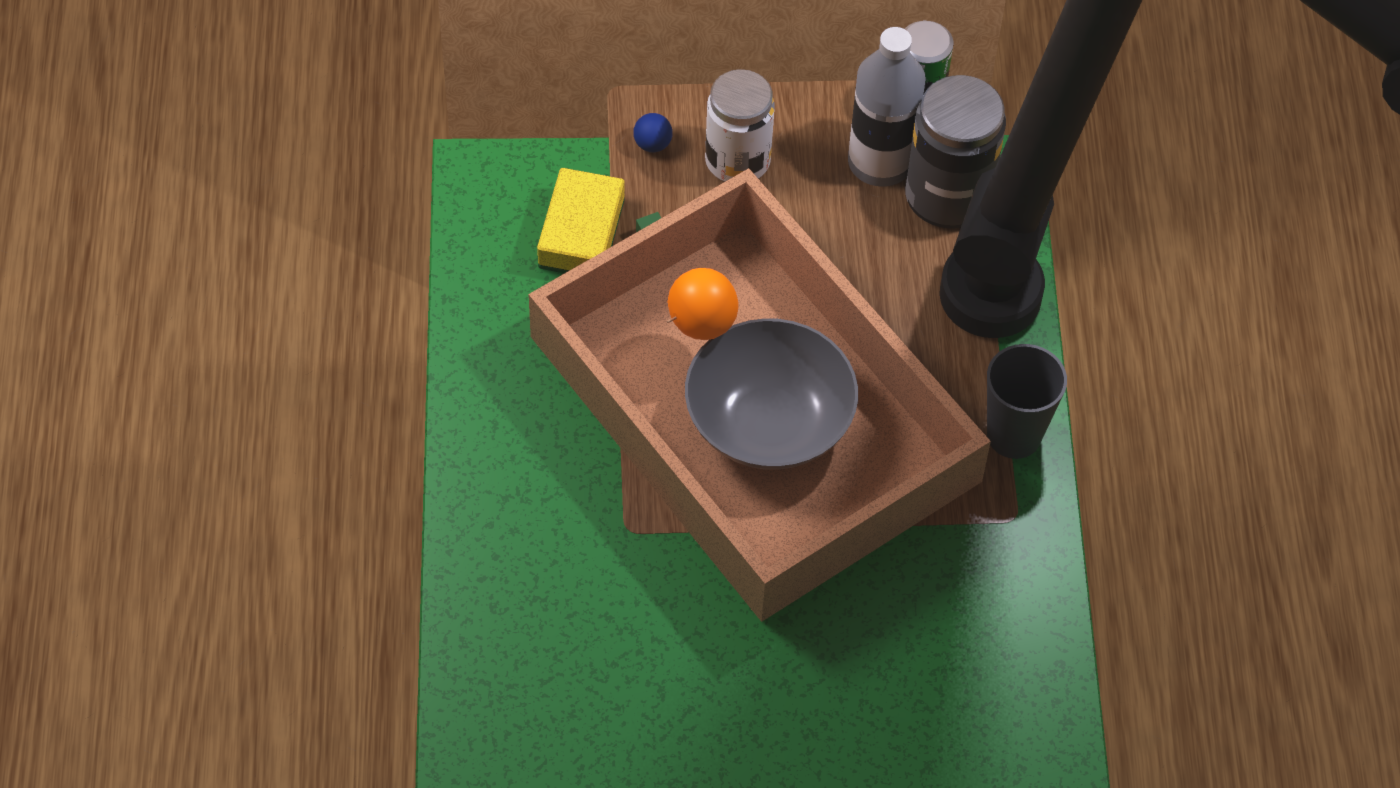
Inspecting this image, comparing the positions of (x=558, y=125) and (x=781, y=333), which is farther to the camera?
(x=558, y=125)

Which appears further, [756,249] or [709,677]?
[756,249]

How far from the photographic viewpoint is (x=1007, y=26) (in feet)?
13.336

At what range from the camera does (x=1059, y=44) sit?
2.501 metres

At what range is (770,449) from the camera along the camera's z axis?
2773 millimetres

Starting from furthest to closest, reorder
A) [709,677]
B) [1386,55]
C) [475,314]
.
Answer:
[475,314], [709,677], [1386,55]

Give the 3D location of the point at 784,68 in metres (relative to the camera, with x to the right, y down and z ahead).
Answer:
(0.098, -0.379, 3.394)

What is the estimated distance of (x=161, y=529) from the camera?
3.615 metres

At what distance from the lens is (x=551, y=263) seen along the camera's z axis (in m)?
2.871

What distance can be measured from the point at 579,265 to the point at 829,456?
11.87 inches

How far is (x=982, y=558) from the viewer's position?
272.6 centimetres

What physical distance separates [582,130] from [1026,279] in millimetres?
877

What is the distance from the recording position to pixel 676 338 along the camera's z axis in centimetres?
284.2

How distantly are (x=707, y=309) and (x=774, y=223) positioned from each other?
0.154 metres

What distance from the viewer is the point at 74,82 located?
397.6 centimetres

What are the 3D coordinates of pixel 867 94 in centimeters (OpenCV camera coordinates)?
(16.3, -29.1, 283.6)

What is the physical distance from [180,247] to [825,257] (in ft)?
4.288
